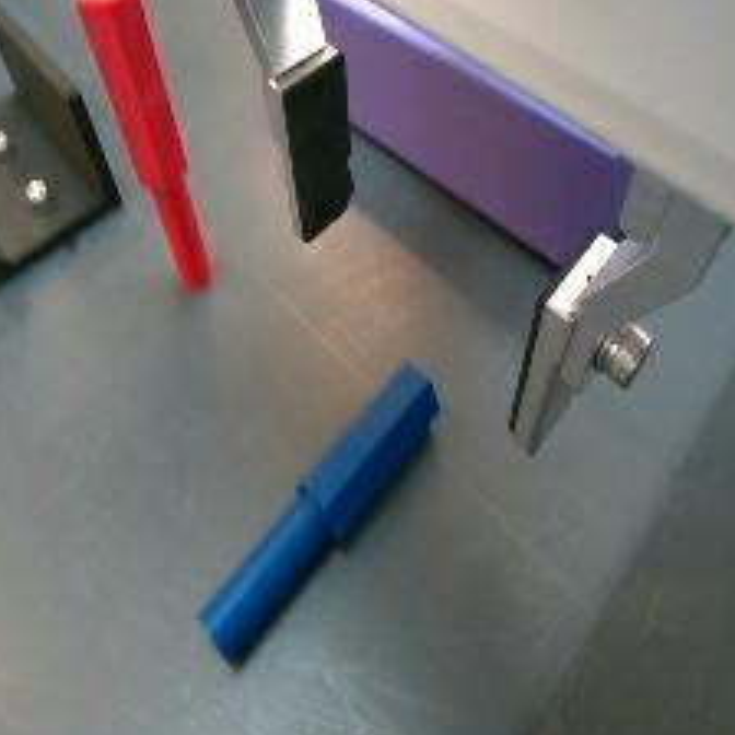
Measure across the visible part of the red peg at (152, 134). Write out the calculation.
Real span: about 1.9 cm
Endpoints: (126, 143), (176, 126)
Span in pixels = sqrt((176 - 126)^2 + (143 - 126)^2) = 53 px
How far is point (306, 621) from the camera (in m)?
0.172
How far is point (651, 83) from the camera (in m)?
0.061
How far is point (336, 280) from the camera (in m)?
0.244
